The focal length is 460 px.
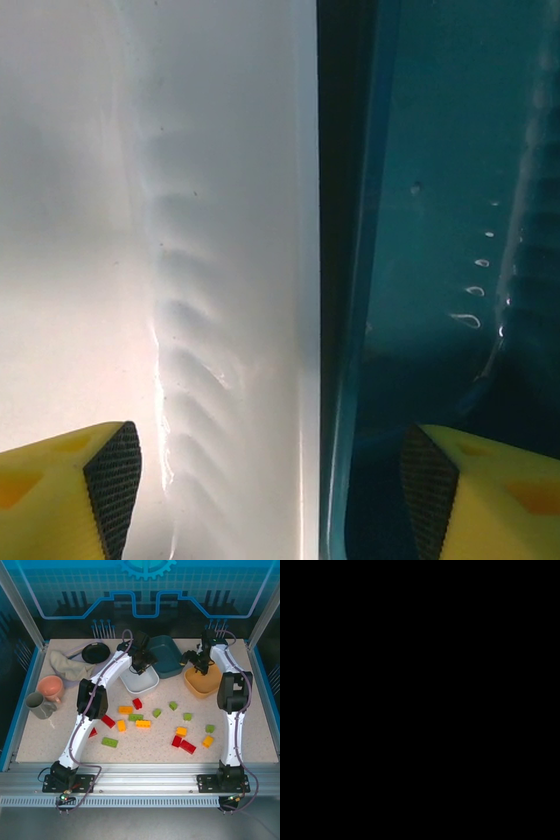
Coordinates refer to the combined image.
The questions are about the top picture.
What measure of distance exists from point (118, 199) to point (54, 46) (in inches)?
1.56

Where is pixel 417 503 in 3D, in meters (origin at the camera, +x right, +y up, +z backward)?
(0.026, -0.042, -0.086)

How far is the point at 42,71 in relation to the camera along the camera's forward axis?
0.107 m

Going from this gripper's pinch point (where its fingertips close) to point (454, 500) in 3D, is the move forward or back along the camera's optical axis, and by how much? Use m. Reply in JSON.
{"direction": "back", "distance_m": 0.023}

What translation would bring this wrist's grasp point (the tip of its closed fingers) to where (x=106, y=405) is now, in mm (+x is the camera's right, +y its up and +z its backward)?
(-50, -4, -42)

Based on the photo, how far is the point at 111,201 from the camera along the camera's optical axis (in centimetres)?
12.2

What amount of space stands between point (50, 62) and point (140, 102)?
22 mm

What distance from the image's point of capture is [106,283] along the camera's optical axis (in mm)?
127

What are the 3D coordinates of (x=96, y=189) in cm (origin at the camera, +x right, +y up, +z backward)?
(-4.9, 2.4, -12.0)

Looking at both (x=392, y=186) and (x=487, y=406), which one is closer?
(x=392, y=186)

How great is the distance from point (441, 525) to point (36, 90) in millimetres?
126

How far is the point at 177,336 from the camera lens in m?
0.128

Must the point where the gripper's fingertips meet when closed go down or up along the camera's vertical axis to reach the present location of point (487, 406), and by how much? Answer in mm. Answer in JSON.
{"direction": "down", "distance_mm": 30}

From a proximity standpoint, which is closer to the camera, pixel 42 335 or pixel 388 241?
pixel 42 335

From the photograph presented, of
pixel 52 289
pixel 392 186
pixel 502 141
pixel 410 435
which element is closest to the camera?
pixel 410 435

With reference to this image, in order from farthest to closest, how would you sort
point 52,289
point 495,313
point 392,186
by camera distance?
1. point 495,313
2. point 392,186
3. point 52,289

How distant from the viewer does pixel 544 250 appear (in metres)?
0.209

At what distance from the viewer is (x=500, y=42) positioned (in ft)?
0.609

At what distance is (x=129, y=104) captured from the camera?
0.381ft

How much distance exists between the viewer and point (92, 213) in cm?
12.0

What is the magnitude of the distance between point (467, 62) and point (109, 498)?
19.1 centimetres

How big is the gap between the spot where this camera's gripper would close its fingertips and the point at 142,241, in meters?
0.067

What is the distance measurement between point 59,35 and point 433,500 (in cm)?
12.8

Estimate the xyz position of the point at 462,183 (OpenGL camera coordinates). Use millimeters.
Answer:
(77, 41, -194)

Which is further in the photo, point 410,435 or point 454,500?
point 410,435

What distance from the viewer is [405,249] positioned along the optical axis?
188 millimetres
